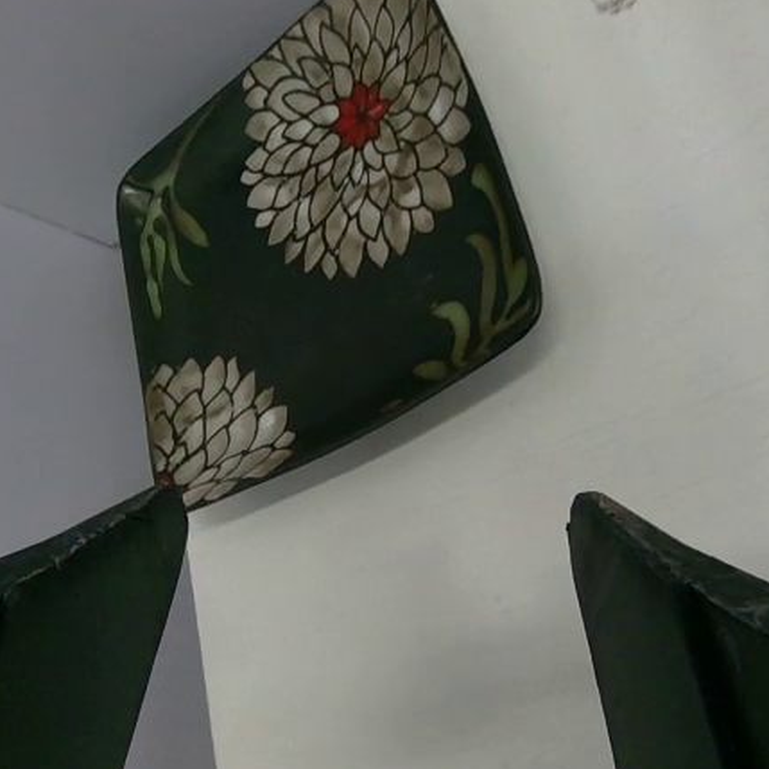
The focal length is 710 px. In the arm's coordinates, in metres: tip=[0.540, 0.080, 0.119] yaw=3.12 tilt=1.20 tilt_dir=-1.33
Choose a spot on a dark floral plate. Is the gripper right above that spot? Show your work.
Dark floral plate: at (327, 250)
Where the gripper would land: (558, 541)
Error right in the image ≈ -0.093 m
Error up in the image ≈ 0.127 m
Image right, in the arm's axes = (cos(yaw), sin(yaw)) = (cos(3.12), sin(3.12)) = (-1.000, 0.022)
Image up, in the arm's axes = (-sin(yaw), cos(yaw)) = (-0.022, -1.000)
Move = error right × image right + error up × image up = -0.093 × (-1.000, 0.022) + 0.127 × (-0.022, -1.000) = (0.090, -0.129) m
Goal = tip + move = (0.540, 0.080) + (0.090, -0.129) = (0.630, -0.049) m
Distance to move = √(0.090² + (-0.129)²) = 0.157 m
Lined up (within 0.02 m)? 0.157 ≥ 0.02, so no
